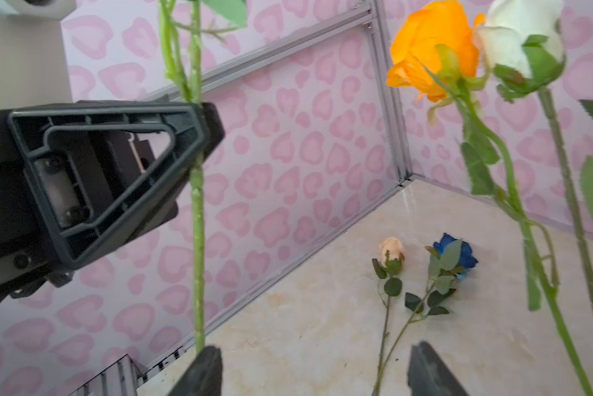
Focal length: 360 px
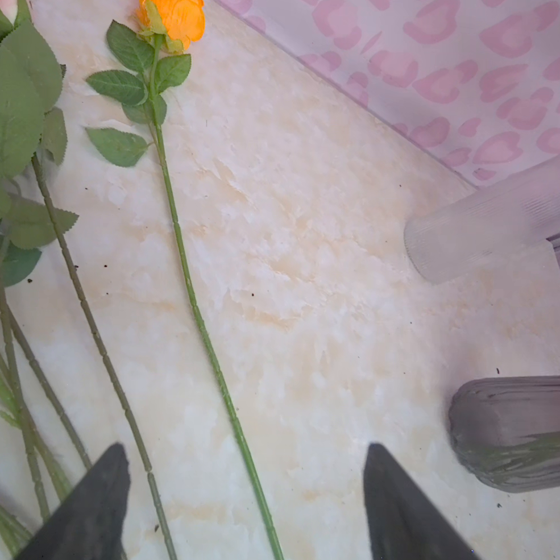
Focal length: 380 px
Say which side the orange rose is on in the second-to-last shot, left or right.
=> right
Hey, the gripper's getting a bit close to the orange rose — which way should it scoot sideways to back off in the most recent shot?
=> right
